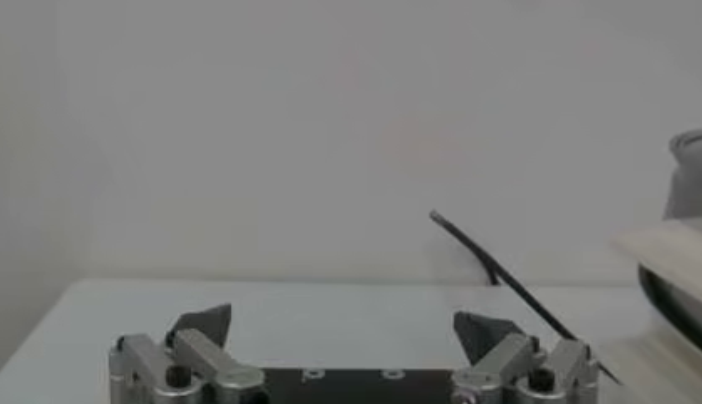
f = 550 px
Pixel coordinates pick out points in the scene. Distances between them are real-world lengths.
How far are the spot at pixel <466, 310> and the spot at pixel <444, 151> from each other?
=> 16.5 cm
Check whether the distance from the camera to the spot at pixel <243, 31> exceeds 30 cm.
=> yes
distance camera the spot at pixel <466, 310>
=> 57.7 cm
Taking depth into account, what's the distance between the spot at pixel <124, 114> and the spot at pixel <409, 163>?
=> 28.9 cm
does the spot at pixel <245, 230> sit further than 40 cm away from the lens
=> yes
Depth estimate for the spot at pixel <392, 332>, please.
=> 52.1 cm
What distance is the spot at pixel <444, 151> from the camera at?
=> 57.5 cm
